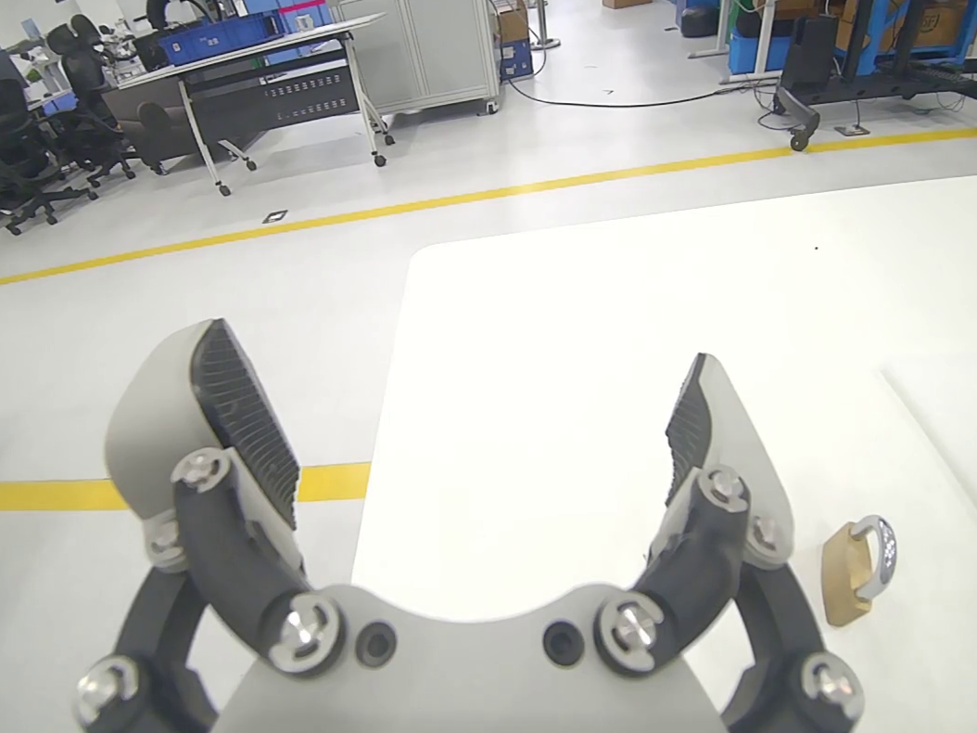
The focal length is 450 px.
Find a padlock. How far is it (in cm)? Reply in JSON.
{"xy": [851, 581], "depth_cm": 20.3}
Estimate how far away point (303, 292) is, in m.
1.702
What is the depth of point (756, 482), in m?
0.088
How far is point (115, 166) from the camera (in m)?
3.431
